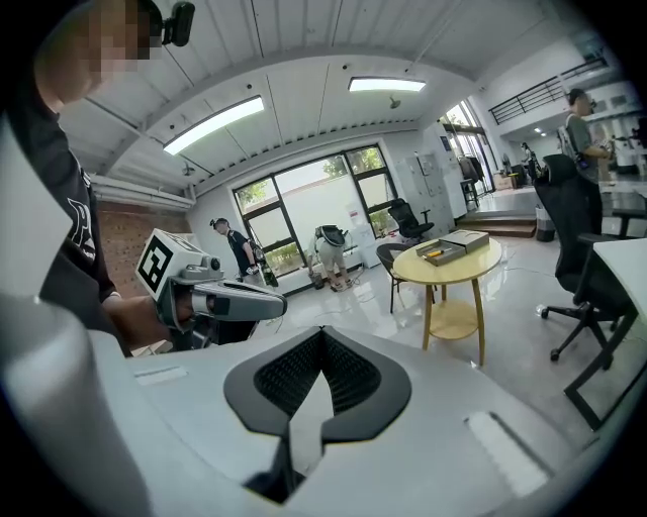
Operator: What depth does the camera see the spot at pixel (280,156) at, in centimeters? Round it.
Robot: About 263 cm
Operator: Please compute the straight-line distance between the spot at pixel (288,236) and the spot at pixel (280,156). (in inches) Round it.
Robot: About 65 in
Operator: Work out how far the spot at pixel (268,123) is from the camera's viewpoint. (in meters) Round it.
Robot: About 1.83 m
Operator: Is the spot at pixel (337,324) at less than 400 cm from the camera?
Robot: Yes
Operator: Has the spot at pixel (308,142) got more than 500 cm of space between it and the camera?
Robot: No
